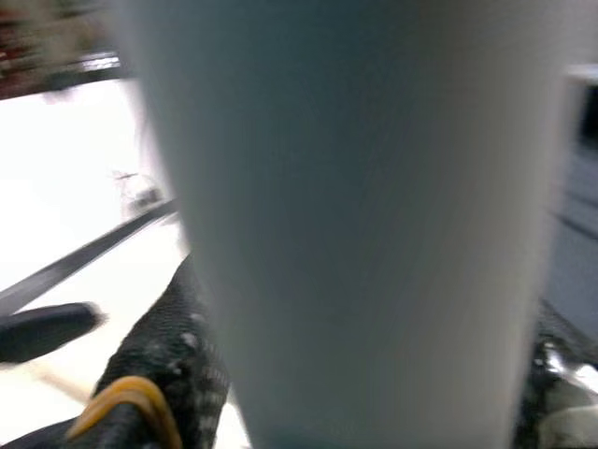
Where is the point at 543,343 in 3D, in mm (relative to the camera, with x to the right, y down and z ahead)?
(41, 21, 64)

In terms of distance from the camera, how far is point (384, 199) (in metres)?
0.048

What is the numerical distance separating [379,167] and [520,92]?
0.69 inches

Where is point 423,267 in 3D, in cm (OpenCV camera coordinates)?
(1.6, 0.7, 5.1)

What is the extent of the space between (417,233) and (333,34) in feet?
0.086

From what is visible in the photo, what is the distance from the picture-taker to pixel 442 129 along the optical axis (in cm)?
4.5

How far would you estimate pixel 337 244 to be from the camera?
0.050 m

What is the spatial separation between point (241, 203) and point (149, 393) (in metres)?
0.035

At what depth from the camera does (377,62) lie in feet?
0.140

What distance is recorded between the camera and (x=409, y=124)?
0.045 metres

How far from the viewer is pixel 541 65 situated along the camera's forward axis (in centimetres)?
4.2

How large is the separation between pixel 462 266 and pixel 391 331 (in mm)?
14

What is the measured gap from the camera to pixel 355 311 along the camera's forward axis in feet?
0.177

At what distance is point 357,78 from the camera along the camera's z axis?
0.142ft

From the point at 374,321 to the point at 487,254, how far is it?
18 millimetres

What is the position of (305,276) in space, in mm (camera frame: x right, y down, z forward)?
(0, 8, 53)

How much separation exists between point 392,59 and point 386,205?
17mm

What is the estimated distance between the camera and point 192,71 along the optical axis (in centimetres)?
4.7
